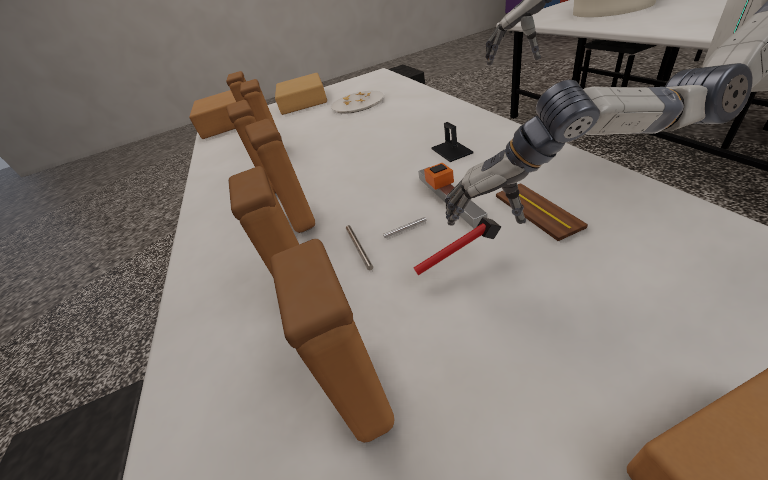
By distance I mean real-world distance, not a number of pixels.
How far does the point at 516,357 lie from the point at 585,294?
0.623 feet

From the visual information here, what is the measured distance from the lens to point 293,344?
1.055ft

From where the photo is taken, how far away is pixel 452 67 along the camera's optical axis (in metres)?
4.499

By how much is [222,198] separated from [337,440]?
0.982 meters

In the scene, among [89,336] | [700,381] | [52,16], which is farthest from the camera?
[52,16]

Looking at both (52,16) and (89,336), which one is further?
(52,16)

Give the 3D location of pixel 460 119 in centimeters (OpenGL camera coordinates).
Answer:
(30.5, 48.1, -131.3)

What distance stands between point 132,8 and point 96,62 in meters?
0.839

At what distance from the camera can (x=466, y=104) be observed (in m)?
1.420

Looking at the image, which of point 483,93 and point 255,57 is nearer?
point 483,93

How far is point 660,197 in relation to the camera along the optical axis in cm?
75.9

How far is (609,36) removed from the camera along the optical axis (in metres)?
1.814

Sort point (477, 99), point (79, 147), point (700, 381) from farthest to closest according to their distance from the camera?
1. point (79, 147)
2. point (477, 99)
3. point (700, 381)

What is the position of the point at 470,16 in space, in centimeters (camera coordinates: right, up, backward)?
(147.9, 382.1, -562.6)

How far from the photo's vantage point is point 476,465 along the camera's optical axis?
1.455ft

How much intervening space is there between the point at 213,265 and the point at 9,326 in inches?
90.71

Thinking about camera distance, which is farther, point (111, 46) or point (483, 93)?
point (111, 46)

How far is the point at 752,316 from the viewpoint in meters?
0.519

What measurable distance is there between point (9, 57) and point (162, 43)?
1653mm

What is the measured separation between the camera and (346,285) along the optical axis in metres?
0.745

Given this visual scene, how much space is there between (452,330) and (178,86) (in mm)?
5608

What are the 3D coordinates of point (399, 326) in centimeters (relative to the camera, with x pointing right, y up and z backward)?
(3.0, -16.7, -63.4)

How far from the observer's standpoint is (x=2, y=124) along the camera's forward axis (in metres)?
4.231
